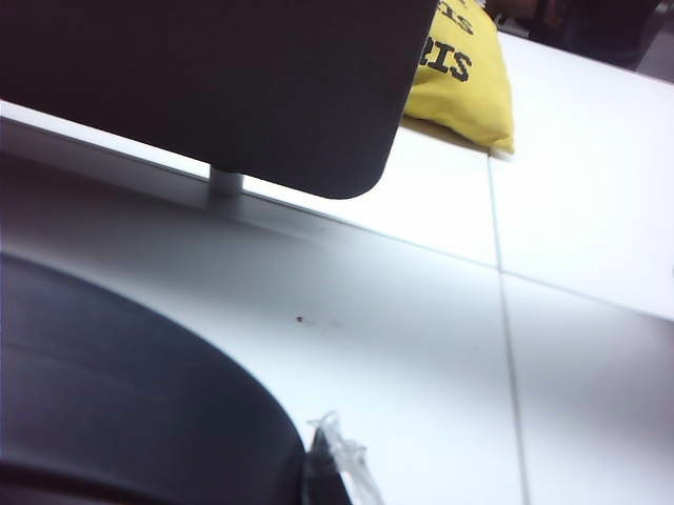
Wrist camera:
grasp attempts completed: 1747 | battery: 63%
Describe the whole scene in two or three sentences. A tilted close-up view shows a glossy white surface with thin seam lines and a small red speck. Large dark shapes with rounded edges fill the upper left and lower left, and a piece of clear, crinkled material sits near the bottom. A yellow item with dark lettering rests near the top.
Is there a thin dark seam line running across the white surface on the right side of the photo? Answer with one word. Yes
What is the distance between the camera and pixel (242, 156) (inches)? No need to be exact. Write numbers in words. Twelve inches
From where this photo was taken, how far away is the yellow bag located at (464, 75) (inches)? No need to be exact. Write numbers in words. Eighteen inches
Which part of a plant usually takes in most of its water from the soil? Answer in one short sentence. The roots take in most of a plant's water.
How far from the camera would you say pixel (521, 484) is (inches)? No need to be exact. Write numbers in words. Nine inches
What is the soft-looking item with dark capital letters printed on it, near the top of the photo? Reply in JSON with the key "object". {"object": "yellow bag"}
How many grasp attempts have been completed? 1747 grasp attempts have been completed.
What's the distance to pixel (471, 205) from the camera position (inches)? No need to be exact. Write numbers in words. Sixteen inches
